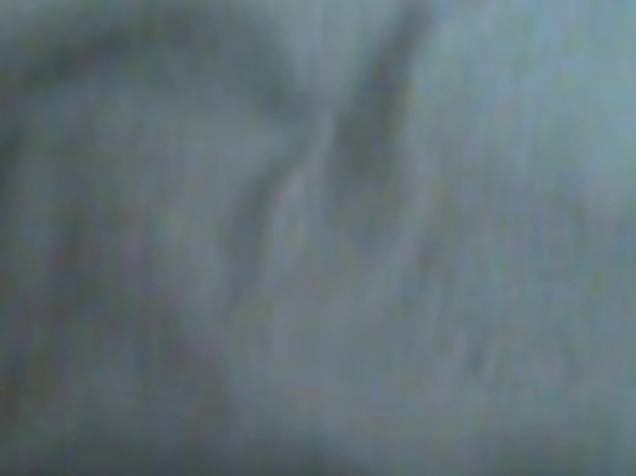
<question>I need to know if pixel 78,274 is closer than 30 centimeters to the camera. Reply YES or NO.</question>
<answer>YES</answer>
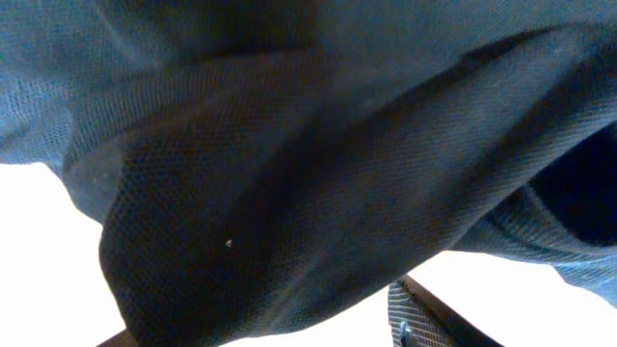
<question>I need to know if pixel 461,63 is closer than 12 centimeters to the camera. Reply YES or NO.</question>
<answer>YES</answer>
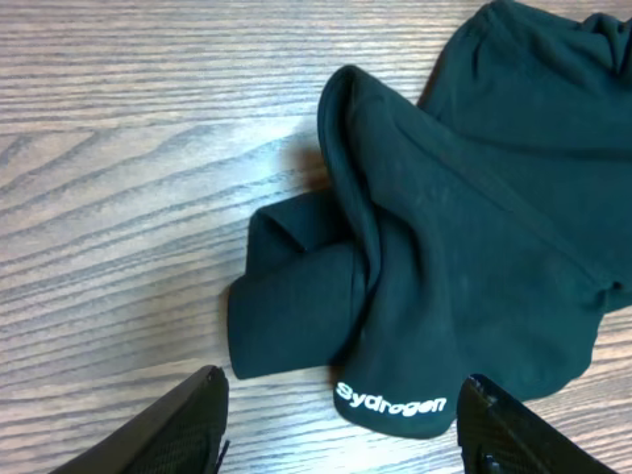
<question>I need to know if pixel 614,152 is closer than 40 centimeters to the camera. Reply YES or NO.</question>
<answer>YES</answer>
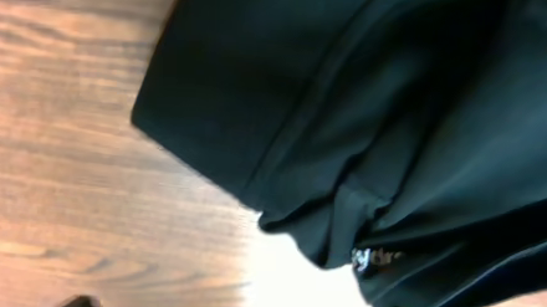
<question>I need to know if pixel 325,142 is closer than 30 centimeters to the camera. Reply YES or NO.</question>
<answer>YES</answer>
